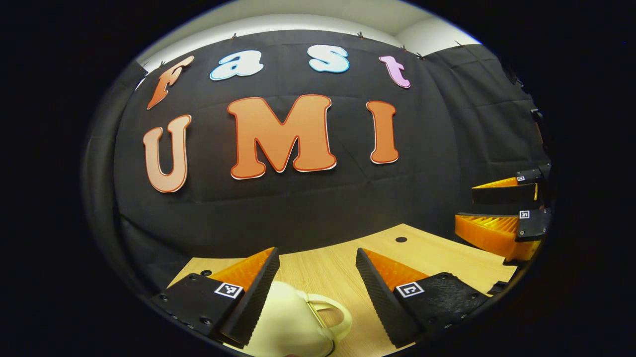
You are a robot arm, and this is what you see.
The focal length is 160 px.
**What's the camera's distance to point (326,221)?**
26.5 inches

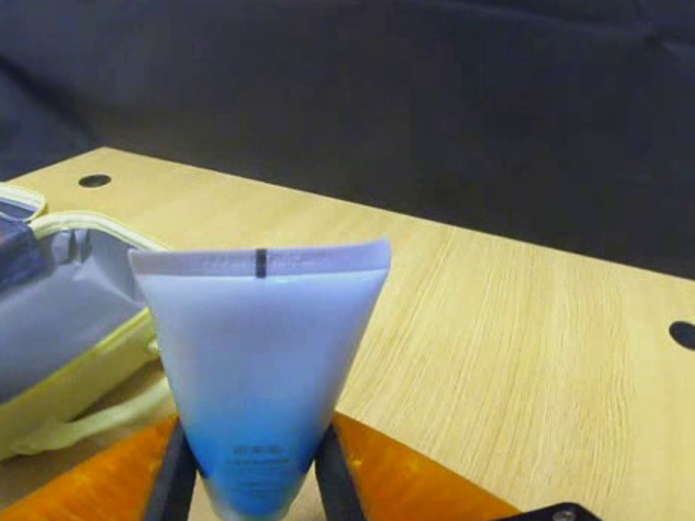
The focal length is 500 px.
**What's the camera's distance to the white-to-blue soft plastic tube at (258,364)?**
3.8 inches

